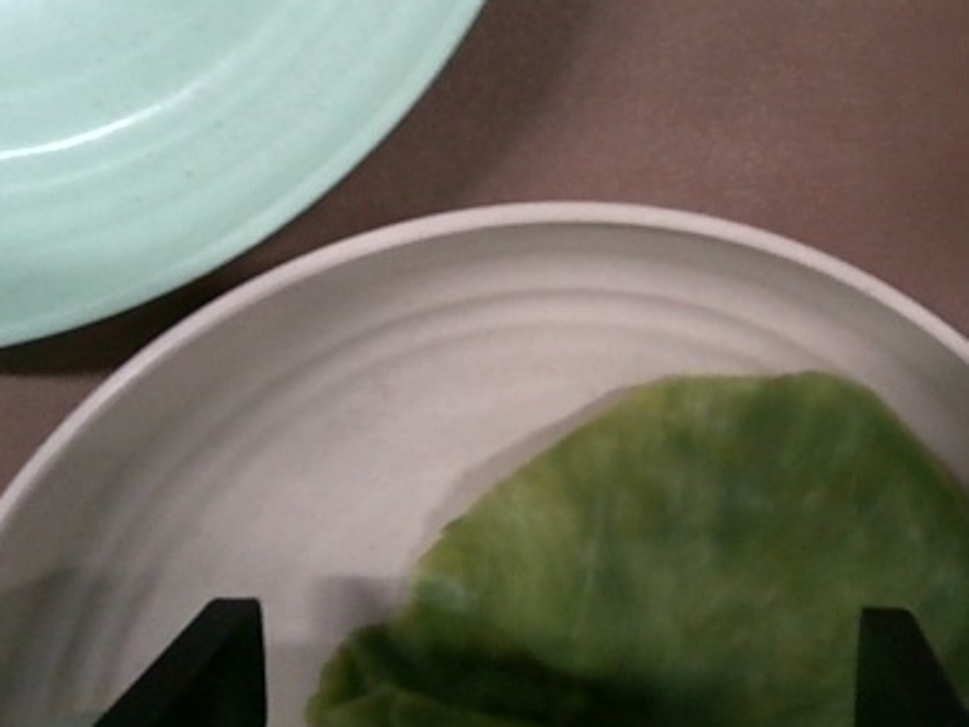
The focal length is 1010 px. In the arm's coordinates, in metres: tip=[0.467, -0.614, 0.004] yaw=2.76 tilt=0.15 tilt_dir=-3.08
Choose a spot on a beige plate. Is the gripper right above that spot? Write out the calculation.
Beige plate: at (567, 268)
Going straight down, the gripper lands at: (563, 656)
Error right in the picture ≈ 0.002 m
Error up in the picture ≈ 0.063 m
Picture right, in the arm's axes = (cos(yaw), sin(yaw)) = (cos(2.76), sin(2.76)) = (-0.928, 0.372)
Picture up, in the arm's axes = (-sin(yaw), cos(yaw)) = (-0.372, -0.928)
Move = error right * picture right + error up * picture up = 0.002 * (-0.928, 0.372) + 0.063 * (-0.372, -0.928) = (-0.025, -0.058) m
Goal = tip + move = (0.467, -0.614) + (-0.025, -0.058) = (0.442, -0.672) m
Length of the move = sqrt((-0.025)^2 + (-0.058)^2) = 0.063 m
Lined up (within 0.02 m)? 0.063 >= 0.02, so no
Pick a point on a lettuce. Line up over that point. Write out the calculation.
Lettuce: at (674, 603)
Going straight down, the gripper lands at: (563, 656)
Error right in the picture ≈ 0.017 m
Error up in the picture ≈ 0.010 m
Picture right, in the arm's axes = (cos(yaw), sin(yaw)) = (cos(2.76), sin(2.76)) = (-0.928, 0.372)
Picture up, in the arm's axes = (-sin(yaw), cos(yaw)) = (-0.372, -0.928)
Move = error right * picture right + error up * picture up = 0.017 * (-0.928, 0.372) + 0.010 * (-0.372, -0.928) = (-0.019, -0.003) m
Goal = tip + move = (0.467, -0.614) + (-0.019, -0.003) = (0.448, -0.617) m
Length of the move = sqrt((-0.019)^2 + (-0.003)^2) = 0.019 m
Lined up before moving (within 0.02 m)? 0.019 < 0.02, so yes
